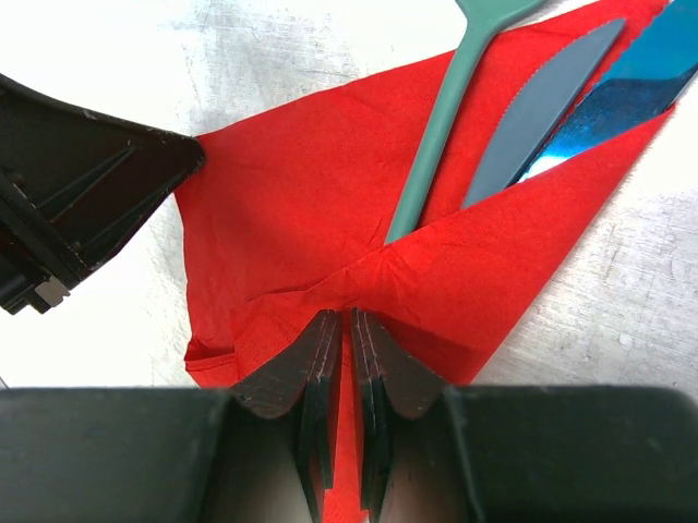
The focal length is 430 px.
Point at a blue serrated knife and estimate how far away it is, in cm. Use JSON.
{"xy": [652, 71], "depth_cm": 10.2}
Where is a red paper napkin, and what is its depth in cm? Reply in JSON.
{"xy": [291, 201], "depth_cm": 17.2}
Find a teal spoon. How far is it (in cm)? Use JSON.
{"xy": [488, 16], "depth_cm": 12.2}
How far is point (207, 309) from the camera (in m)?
0.207
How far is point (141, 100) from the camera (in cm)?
23.8
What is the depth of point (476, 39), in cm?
12.4
